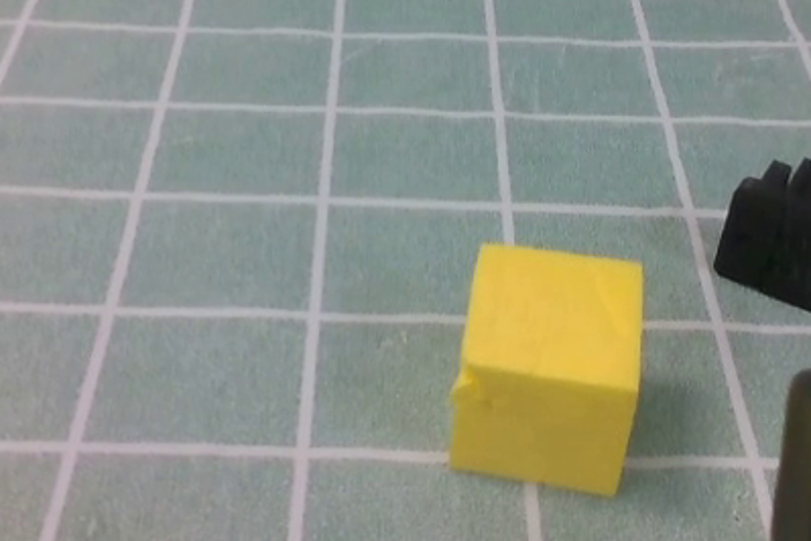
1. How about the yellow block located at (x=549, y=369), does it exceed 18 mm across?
Yes.
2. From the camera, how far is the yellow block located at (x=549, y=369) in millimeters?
237 mm.
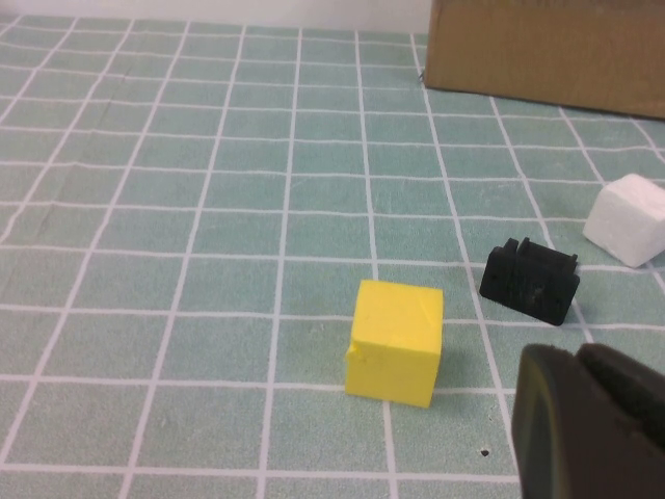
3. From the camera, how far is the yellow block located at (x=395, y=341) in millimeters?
240 mm.
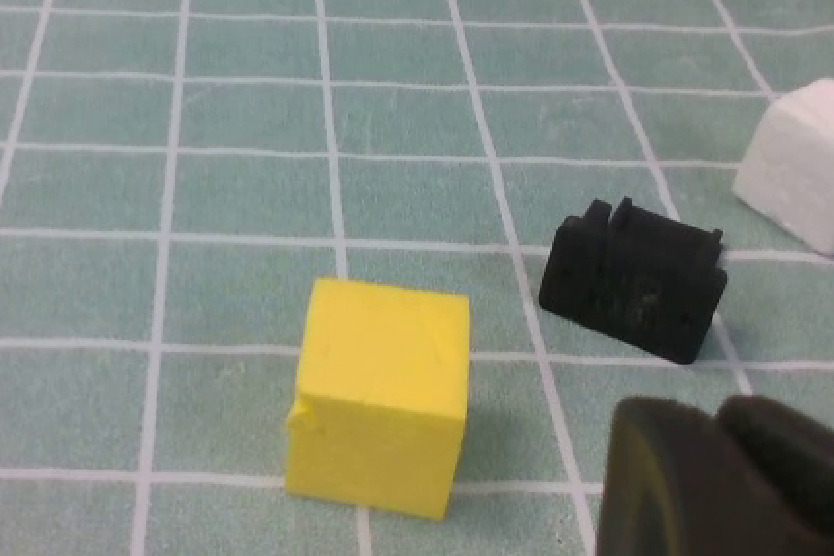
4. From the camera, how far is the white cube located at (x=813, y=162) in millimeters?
318 mm.
